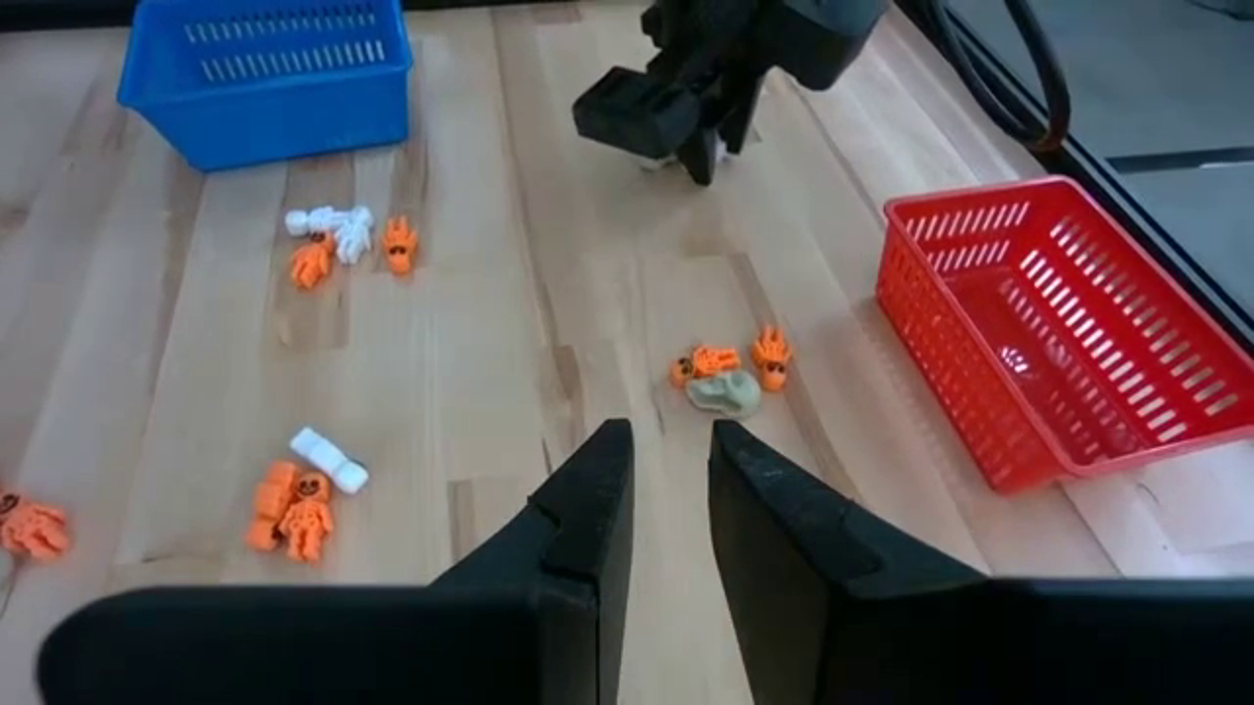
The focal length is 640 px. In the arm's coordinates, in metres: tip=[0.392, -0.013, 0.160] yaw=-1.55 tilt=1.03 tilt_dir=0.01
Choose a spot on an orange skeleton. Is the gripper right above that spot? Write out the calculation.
Orange skeleton: pixel (32, 521)
Spot straight below the gripper: (646, 674)
Gap right in the picture ≈ -0.240 m
Gap up in the picture ≈ 0.048 m
Picture right, in the arm's axes = (cos(yaw), sin(yaw)) = (cos(-1.55), sin(-1.55)) = (0.021, -1.000)
Picture up, in the arm's axes = (-sin(yaw), cos(yaw)) = (1.000, 0.021)
Move = gap right · picture right + gap up · picture up = -0.240 · (0.021, -1.000) + 0.048 · (1.000, 0.021) = (0.043, 0.241) m
New position = tip + move = (0.392, -0.013) + (0.043, 0.241) = (0.435, 0.228) m
Distance to move = √(0.043² + 0.241²) = 0.245 m
Lined up (within 0.02 m)? 0.245 ≥ 0.02, so no
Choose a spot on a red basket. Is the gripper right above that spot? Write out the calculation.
Red basket: pixel (1090, 380)
Spot straight below the gripper: (646, 674)
Gap right in the picture ≈ 0.226 m
Gap up in the picture ≈ 0.134 m
Picture right, in the arm's axes = (cos(yaw), sin(yaw)) = (cos(-1.55), sin(-1.55)) = (0.021, -1.000)
Picture up, in the arm's axes = (-sin(yaw), cos(yaw)) = (1.000, 0.021)
Move = gap right · picture right + gap up · picture up = 0.226 · (0.021, -1.000) + 0.134 · (1.000, 0.021) = (0.139, -0.223) m
New position = tip + move = (0.392, -0.013) + (0.139, -0.223) = (0.531, -0.236) m
Distance to move = √(0.139² + (-0.223)²) = 0.263 m
Lined up (within 0.02 m)? 0.263 ≥ 0.02, so no
